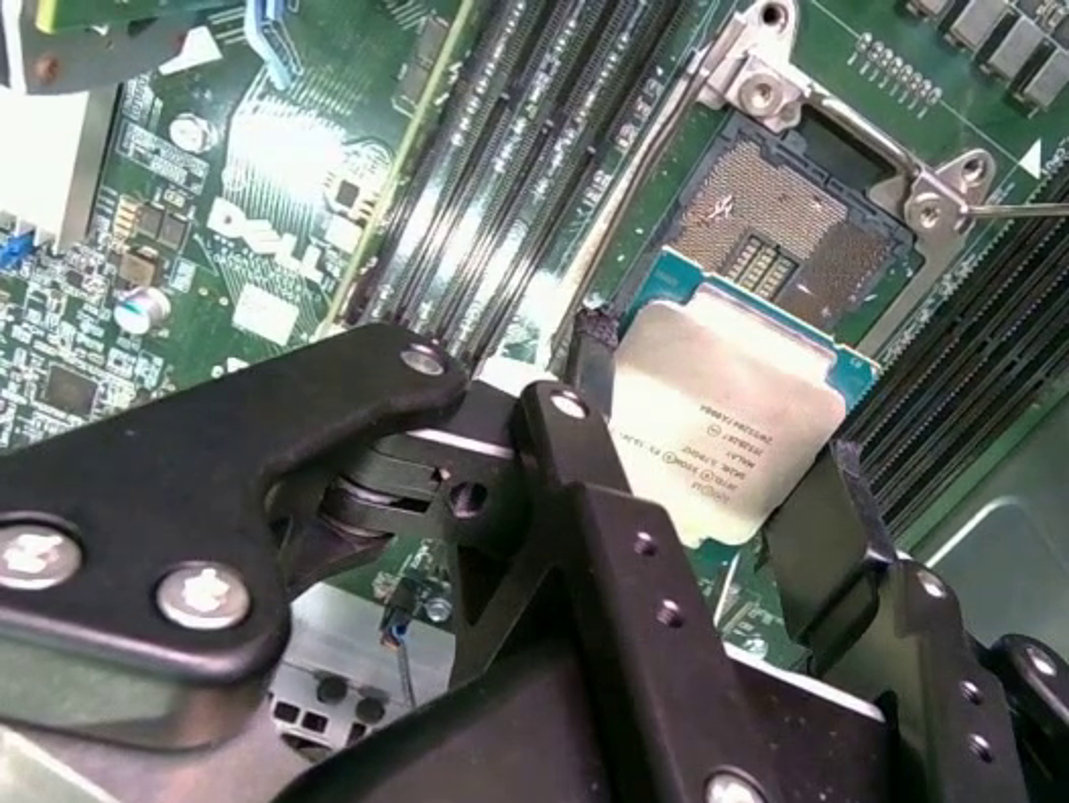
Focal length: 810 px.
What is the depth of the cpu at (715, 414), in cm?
15.4
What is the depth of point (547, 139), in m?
0.171
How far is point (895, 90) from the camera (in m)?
0.169
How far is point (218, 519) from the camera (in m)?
0.069
